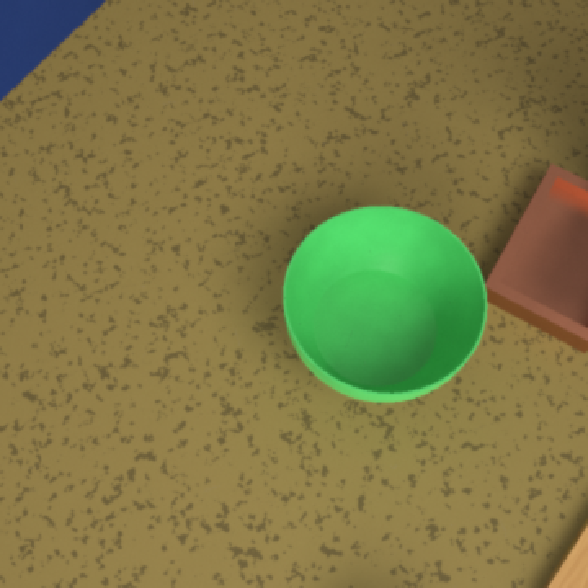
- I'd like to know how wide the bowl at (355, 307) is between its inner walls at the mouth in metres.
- 0.091 m
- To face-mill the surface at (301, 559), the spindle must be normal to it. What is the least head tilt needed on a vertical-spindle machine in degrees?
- 0°
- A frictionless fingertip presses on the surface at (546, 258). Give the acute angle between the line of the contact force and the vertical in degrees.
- 0°
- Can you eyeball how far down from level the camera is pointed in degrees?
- 68°
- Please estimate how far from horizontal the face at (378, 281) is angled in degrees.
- 0°
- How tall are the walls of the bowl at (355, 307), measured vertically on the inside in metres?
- 0.041 m
